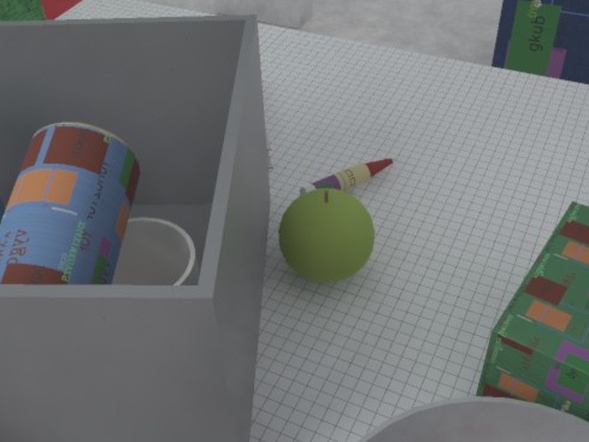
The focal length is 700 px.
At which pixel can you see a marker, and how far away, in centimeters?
(349, 176), 59.8 centimeters

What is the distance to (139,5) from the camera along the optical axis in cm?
89.3

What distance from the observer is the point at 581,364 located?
0.377 meters

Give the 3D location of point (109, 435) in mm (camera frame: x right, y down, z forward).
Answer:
(-99, 115, 372)

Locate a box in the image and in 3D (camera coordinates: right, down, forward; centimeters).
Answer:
(575,313), at (15.8, 5.2, 40.2)

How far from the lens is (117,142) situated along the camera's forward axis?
399 millimetres

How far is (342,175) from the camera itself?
23.49 inches

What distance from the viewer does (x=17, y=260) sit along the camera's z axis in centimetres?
34.5

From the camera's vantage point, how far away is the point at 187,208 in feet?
1.942

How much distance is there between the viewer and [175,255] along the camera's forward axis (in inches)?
18.44

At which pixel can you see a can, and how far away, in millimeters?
(66, 210), 364 millimeters

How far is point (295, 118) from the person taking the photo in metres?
0.691

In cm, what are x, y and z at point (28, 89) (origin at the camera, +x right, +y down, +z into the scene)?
(-20.1, -9.9, 52.3)
